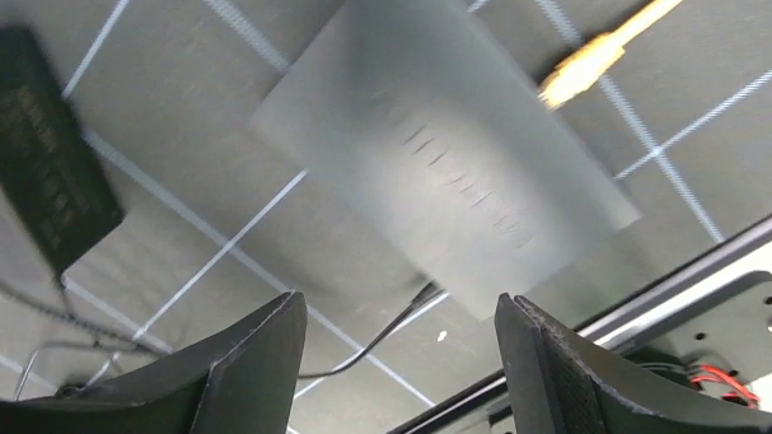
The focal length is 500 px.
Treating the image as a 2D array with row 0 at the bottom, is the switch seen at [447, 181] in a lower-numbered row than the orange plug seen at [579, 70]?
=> yes
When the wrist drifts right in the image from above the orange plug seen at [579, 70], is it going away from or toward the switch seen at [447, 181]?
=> away from
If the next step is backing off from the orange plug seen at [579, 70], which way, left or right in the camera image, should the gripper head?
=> left
